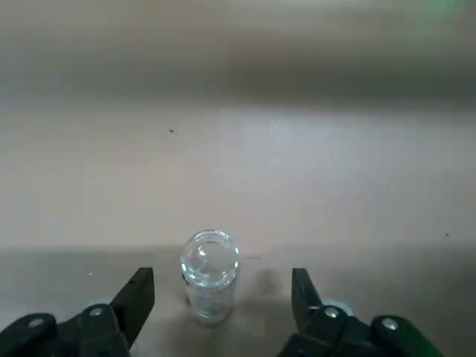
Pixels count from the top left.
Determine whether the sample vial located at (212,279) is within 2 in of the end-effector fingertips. Yes.
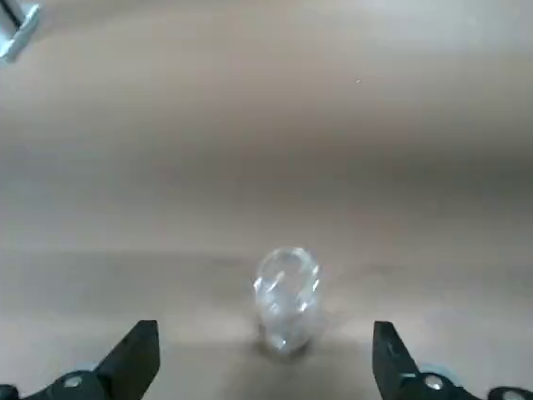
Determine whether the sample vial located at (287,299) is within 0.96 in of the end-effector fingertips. No.
